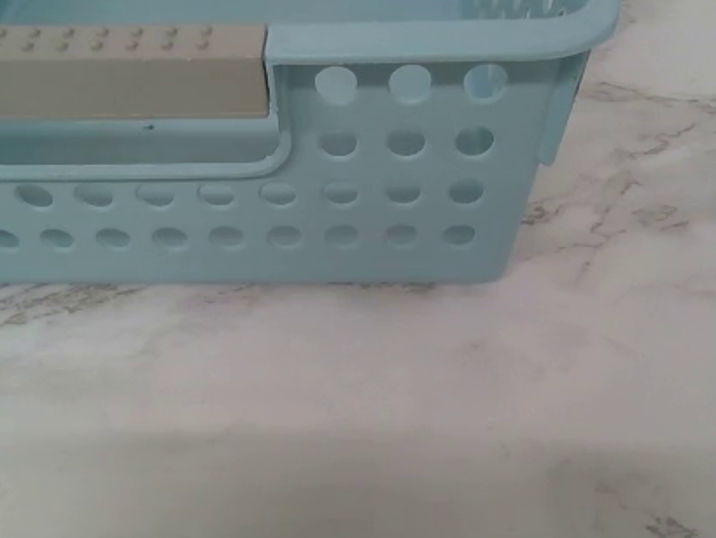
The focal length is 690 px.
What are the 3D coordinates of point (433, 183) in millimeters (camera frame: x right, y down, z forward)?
(17, -19, 157)

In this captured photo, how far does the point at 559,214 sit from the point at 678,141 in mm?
56

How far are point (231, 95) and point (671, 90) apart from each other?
0.18m

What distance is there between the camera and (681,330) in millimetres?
183

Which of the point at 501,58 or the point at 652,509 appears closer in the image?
the point at 501,58

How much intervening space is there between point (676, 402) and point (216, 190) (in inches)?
4.82

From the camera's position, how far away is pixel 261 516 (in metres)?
0.15

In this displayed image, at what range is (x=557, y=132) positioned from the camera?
0.15 metres

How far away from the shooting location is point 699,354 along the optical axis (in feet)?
0.58

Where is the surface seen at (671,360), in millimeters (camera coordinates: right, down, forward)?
(80, 23, 177)

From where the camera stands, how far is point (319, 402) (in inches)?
6.78

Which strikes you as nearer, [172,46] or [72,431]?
[172,46]

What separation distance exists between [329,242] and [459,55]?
2.54 inches

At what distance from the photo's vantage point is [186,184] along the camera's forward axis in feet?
0.51

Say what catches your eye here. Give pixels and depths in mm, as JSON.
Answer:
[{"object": "blue basket", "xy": [191, 83], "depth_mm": 127}]

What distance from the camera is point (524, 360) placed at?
0.18 m

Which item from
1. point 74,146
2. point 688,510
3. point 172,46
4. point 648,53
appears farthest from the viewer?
point 648,53

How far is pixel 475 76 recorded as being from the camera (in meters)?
0.14
